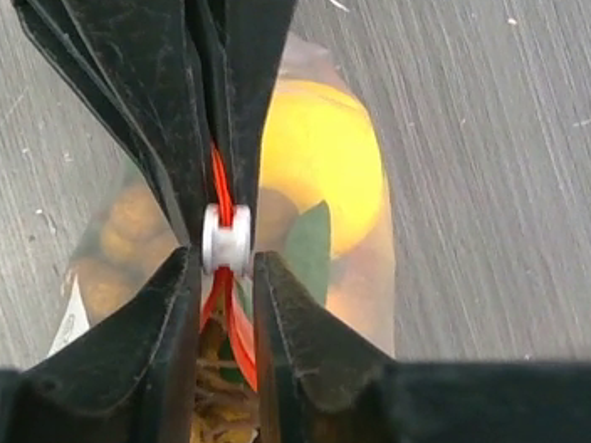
The scene depth at the point at (239, 197) is 5.7 inches.
Measured from the camera, the farther of the point at (192, 158) and the point at (91, 136) is the point at (91, 136).
Of the point at (563, 135) and the point at (15, 235), the one farther from the camera is the point at (563, 135).
A string stretched from the point at (91, 136) to the point at (217, 64) would measure 10.3 inches.
The range from the camera to the point at (217, 64) is 4.7 inches.
Along the camera's viewing axis, the point at (489, 341) is 16.9 inches out.
